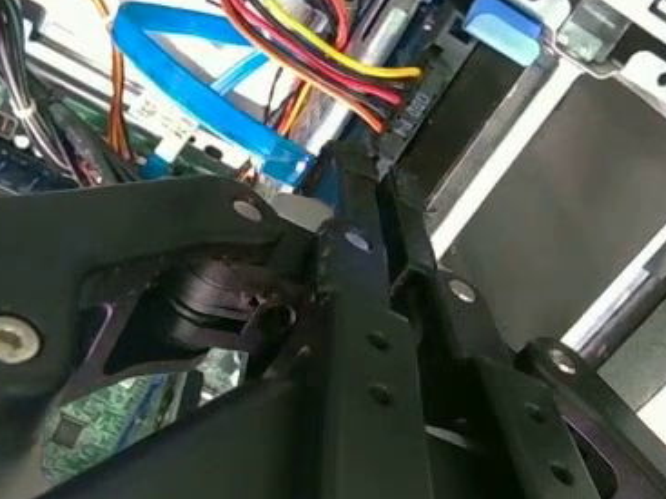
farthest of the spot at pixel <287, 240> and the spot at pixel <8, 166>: the spot at pixel <8, 166>
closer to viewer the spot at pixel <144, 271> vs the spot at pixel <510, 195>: the spot at pixel <144, 271>
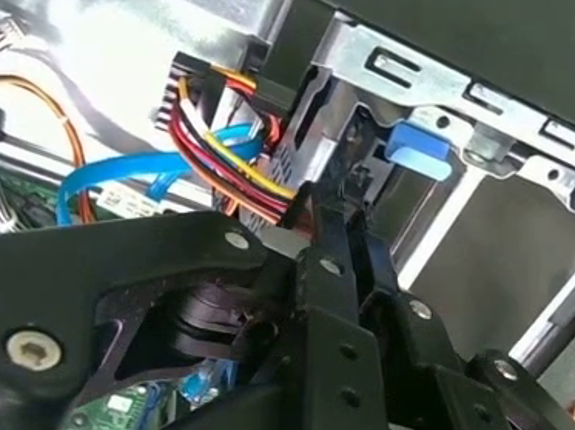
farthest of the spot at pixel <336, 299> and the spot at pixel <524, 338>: the spot at pixel <524, 338>
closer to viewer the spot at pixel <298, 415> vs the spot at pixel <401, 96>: the spot at pixel <298, 415>
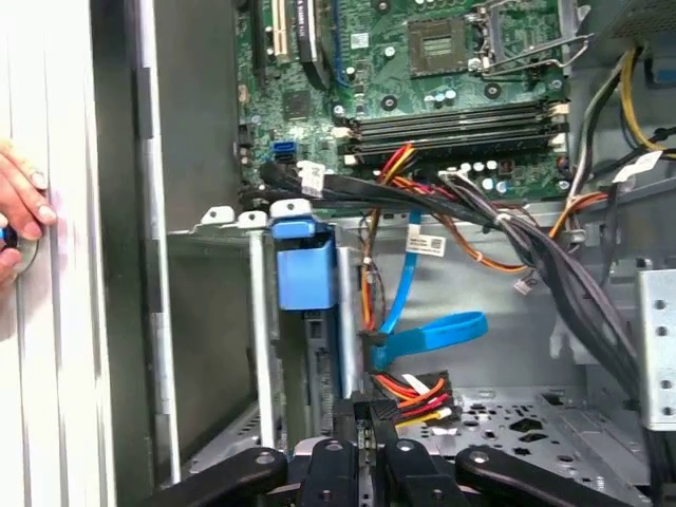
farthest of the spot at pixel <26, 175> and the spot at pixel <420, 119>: the spot at pixel <26, 175>
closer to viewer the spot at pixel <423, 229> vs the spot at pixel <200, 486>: the spot at pixel <200, 486>
